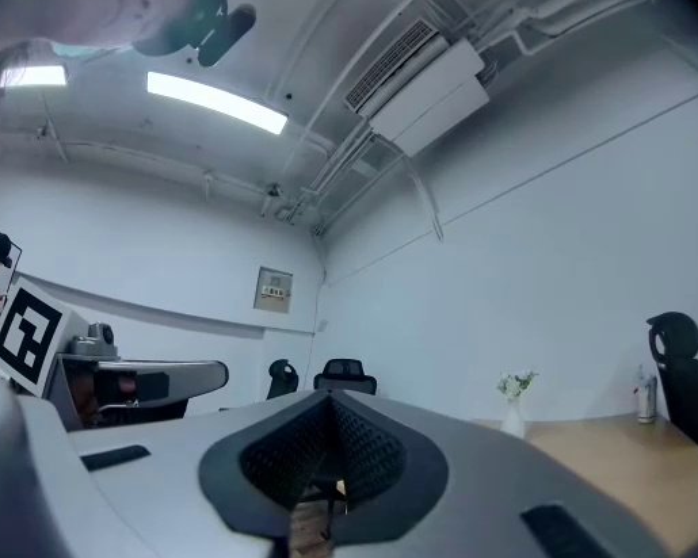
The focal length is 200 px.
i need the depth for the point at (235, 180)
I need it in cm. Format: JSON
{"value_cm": 213}
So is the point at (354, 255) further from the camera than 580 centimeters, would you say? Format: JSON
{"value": false}
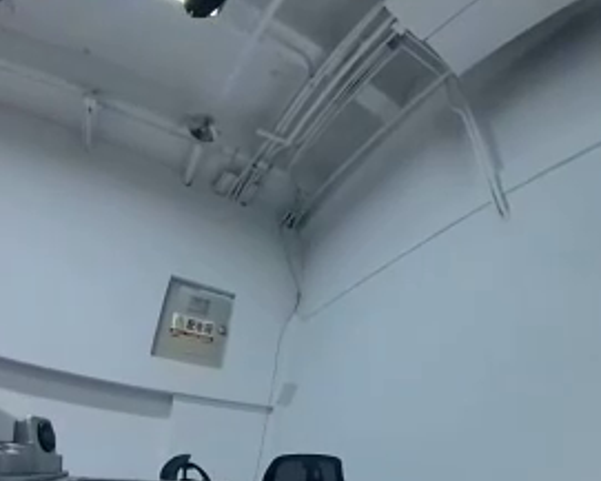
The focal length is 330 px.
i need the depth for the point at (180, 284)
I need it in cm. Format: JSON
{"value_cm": 240}
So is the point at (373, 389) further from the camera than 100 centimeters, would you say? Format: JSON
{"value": true}
